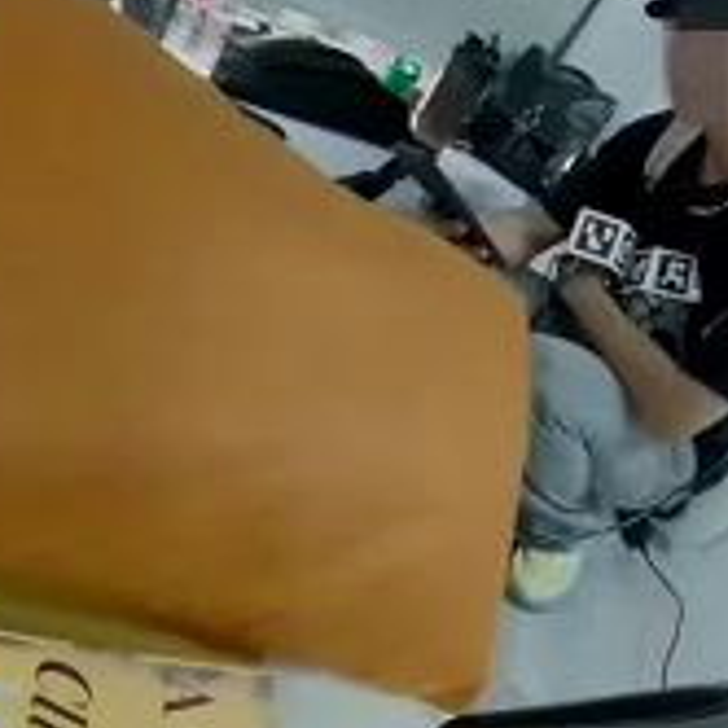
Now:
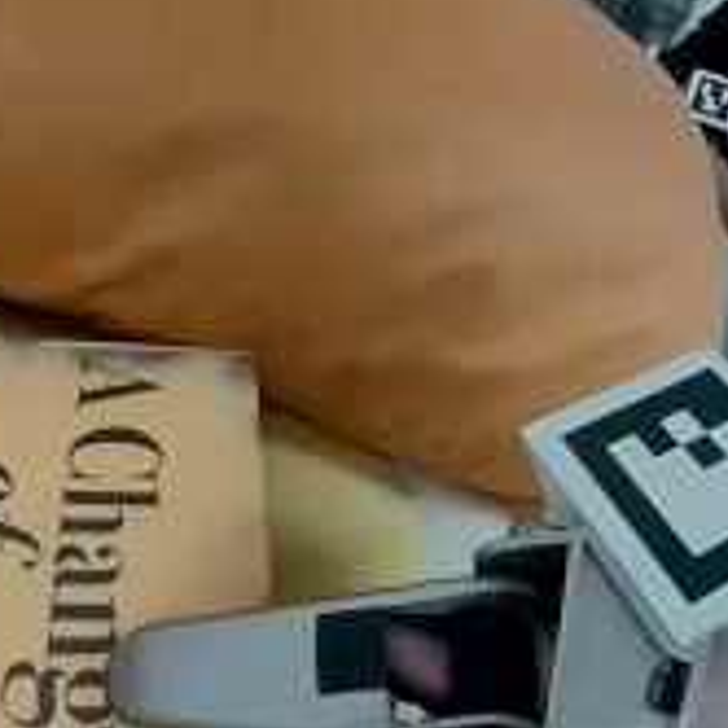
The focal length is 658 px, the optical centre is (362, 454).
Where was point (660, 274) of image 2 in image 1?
[449, 506]
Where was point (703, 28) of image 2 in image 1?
[597, 160]
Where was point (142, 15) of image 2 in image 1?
[27, 393]
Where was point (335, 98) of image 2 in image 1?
[169, 436]
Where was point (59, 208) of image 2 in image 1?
out of view
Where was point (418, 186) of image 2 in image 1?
[233, 489]
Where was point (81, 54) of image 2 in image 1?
out of view
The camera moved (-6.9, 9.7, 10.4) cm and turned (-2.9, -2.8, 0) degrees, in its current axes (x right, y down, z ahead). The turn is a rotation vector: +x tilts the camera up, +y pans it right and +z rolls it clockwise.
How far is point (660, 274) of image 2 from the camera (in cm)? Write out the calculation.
Match in image 1: (449, 506)
Lens distortion: too large to triangulate
Estimated depth ≈ 29.3 cm
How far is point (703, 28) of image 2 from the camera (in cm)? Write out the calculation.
Match in image 1: (597, 160)
Lens distortion: too large to triangulate
Estimated depth ≈ 74.6 cm
